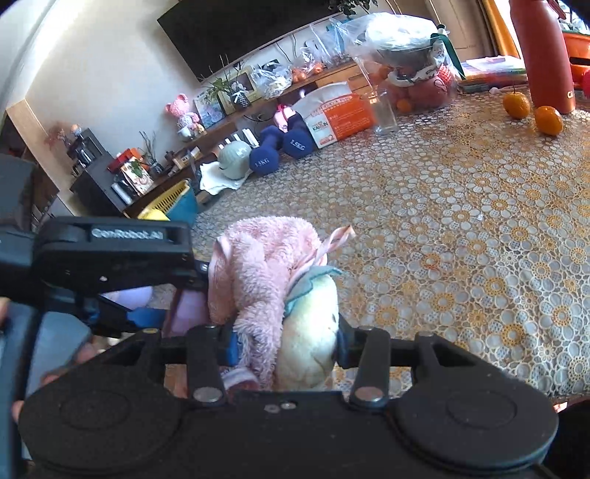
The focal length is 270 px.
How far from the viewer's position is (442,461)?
1.26 inches

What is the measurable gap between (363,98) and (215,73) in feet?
5.63

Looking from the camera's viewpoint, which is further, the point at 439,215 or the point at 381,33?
the point at 381,33

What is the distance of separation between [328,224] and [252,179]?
302 millimetres

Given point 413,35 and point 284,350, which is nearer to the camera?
point 284,350

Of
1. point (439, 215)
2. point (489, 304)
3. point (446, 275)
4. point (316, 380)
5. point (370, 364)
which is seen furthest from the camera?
point (439, 215)

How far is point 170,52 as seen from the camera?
1577 mm

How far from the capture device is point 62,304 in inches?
4.32

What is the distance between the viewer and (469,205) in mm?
248

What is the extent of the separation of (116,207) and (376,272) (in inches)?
104.64

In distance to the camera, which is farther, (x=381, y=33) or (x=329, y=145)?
(x=329, y=145)

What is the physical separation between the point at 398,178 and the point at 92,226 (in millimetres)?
349

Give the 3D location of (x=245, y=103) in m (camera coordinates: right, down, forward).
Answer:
(-0.313, -1.043, 1.731)

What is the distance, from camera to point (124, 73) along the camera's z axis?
5.456ft

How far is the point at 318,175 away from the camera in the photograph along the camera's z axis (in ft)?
1.49

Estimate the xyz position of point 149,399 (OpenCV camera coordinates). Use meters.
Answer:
(-0.031, 0.033, 0.049)

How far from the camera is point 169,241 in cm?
12.4

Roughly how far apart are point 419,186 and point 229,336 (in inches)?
12.01

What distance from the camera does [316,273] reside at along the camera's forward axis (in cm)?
12.2

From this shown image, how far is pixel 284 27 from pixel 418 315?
194.8 cm

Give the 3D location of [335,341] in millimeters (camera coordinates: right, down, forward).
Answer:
(18, 36, 104)

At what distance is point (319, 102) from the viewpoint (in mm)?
497

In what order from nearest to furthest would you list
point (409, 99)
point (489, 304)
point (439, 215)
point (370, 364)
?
point (370, 364) → point (489, 304) → point (439, 215) → point (409, 99)
